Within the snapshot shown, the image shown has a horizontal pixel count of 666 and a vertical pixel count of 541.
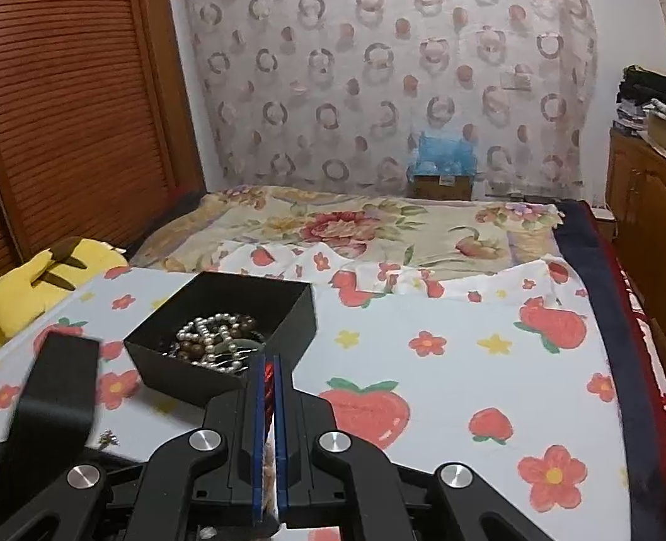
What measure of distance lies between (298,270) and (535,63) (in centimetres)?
169.6

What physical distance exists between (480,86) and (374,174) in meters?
0.799

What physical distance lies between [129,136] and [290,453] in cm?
138.1

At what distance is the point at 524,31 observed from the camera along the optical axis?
153.0 cm

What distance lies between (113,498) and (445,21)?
7.128ft

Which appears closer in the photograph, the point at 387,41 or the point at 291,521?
the point at 291,521

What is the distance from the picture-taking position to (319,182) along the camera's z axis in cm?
229.4

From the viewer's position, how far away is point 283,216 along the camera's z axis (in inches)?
55.86

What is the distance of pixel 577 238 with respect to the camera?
1.055 metres

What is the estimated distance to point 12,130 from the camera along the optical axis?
71.4 centimetres

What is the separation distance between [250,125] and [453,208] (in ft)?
4.747

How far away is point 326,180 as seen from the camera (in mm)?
2279

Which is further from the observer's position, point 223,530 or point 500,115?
point 500,115

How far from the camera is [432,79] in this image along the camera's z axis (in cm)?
183.9

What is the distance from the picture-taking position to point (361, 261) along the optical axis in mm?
1006

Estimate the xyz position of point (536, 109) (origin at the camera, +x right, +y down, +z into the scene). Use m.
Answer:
(1.097, -0.817, 1.707)

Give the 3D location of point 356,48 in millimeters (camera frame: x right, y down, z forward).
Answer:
(170, -1184, 1846)

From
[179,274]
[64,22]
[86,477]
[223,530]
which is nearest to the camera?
[86,477]

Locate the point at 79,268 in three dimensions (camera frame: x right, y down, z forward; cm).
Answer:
(-55.7, -0.3, 72.7)

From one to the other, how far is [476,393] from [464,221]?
1047 mm

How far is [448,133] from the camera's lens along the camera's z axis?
196.5cm

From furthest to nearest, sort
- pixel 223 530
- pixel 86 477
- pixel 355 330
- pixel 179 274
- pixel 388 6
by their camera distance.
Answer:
1. pixel 388 6
2. pixel 179 274
3. pixel 355 330
4. pixel 223 530
5. pixel 86 477

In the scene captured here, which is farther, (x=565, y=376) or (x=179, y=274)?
(x=179, y=274)
